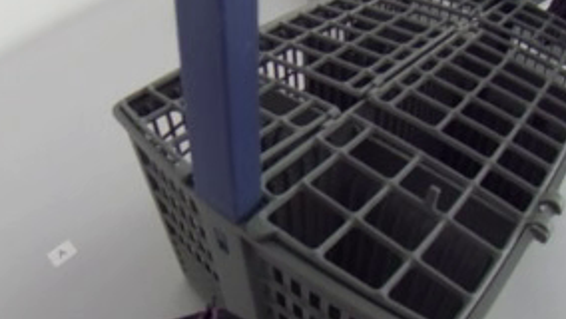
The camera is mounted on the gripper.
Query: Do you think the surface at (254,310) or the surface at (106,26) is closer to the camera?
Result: The surface at (254,310)
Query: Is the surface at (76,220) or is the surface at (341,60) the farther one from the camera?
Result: The surface at (76,220)
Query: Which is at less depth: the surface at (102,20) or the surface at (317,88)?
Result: The surface at (317,88)
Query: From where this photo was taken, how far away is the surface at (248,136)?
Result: Around 11.0 cm
